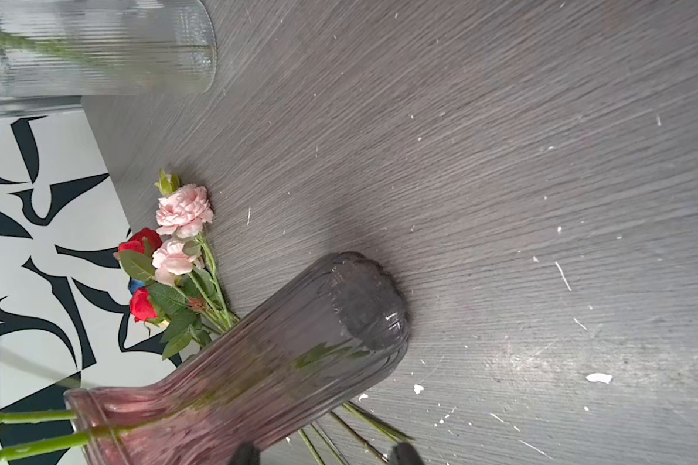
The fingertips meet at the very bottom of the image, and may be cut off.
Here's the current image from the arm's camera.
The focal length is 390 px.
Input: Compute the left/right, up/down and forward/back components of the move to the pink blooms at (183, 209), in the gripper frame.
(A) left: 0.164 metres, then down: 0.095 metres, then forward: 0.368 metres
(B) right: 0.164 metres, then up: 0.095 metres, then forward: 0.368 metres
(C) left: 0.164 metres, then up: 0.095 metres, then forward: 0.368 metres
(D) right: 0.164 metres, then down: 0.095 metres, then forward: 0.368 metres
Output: (A)
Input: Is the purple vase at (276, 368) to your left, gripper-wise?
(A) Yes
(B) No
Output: (A)
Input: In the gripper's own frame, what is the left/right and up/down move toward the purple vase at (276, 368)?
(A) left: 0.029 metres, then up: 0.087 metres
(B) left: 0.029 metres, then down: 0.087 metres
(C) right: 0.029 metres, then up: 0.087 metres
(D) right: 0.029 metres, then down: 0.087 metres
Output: (B)
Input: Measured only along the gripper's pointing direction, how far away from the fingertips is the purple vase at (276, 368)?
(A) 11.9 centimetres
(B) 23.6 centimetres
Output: (A)
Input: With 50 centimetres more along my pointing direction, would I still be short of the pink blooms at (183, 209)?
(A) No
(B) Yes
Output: (A)
